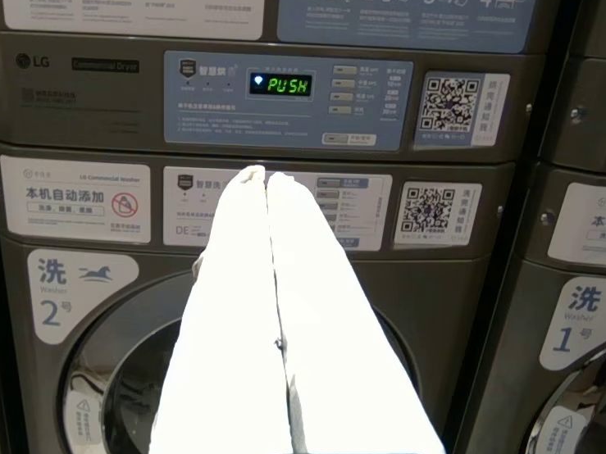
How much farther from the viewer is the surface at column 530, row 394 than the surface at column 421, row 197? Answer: Around 13.7 cm.
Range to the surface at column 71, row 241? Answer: Around 66.1 cm.
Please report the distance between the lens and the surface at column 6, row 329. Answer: Around 76.6 cm.
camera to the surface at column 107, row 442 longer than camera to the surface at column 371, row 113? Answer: Yes.
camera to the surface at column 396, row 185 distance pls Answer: Around 69.6 cm.
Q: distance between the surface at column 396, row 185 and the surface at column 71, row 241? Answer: Around 41.5 cm.
